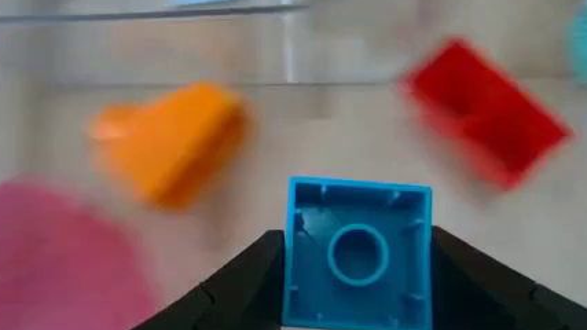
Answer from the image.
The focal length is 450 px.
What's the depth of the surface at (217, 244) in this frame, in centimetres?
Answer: 21.9 centimetres
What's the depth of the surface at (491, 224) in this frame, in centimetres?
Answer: 19.6 centimetres
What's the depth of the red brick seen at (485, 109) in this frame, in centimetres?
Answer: 17.4 centimetres
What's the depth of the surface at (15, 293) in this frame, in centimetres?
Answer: 23.3 centimetres
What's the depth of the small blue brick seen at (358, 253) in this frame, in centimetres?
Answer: 9.9 centimetres
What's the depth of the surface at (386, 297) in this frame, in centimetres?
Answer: 9.6 centimetres
